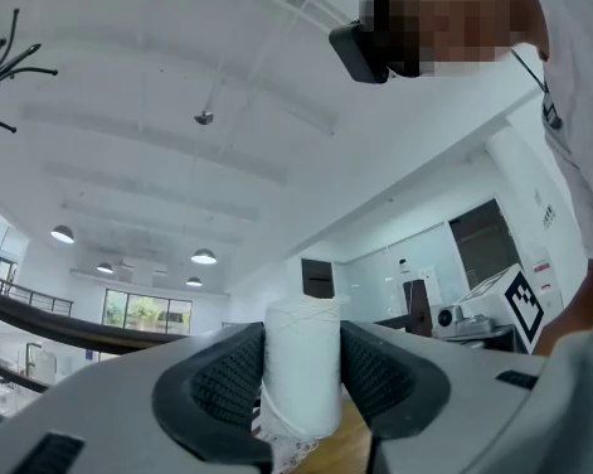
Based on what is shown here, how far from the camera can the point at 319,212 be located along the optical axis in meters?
3.269

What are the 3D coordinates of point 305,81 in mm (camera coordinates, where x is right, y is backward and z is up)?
(125, -2448, 2411)

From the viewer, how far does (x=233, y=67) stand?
7.089 feet

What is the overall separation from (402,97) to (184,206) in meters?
5.564

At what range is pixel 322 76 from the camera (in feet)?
7.746

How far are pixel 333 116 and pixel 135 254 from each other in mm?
8367

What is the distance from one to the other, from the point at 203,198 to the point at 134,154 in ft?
6.891

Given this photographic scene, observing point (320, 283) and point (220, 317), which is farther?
point (220, 317)

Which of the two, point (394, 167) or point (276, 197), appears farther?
point (276, 197)

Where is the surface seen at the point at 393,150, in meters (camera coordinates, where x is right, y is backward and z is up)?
(1.222, -2.118, 1.091)

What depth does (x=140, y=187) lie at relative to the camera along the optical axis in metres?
4.147

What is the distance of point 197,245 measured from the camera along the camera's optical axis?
21.819 feet

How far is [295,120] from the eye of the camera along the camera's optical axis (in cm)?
309.6

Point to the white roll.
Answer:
[302,367]

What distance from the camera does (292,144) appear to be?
3.597 metres

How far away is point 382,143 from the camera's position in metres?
2.288

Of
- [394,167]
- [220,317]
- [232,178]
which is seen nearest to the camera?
[394,167]

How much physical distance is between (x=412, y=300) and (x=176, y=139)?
4.638 metres
